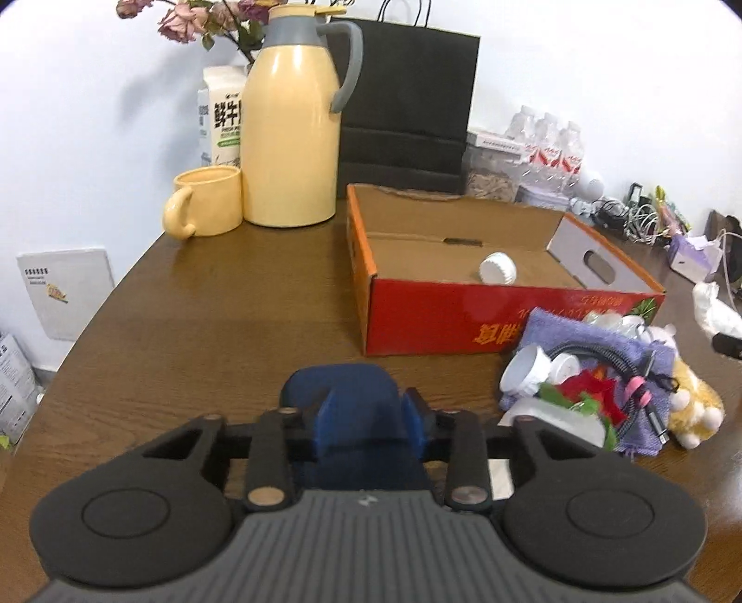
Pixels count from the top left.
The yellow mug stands 3.0 in high.
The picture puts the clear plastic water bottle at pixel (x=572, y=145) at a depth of 24.1 in.
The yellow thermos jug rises 11.5 in from the tabletop.
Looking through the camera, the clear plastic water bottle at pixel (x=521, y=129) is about 23.9 in away.
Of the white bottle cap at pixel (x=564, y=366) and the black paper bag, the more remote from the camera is the black paper bag.
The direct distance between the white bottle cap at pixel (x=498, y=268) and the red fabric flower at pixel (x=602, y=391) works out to 7.8 in.
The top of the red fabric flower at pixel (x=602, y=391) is 2.5 in above the tabletop.
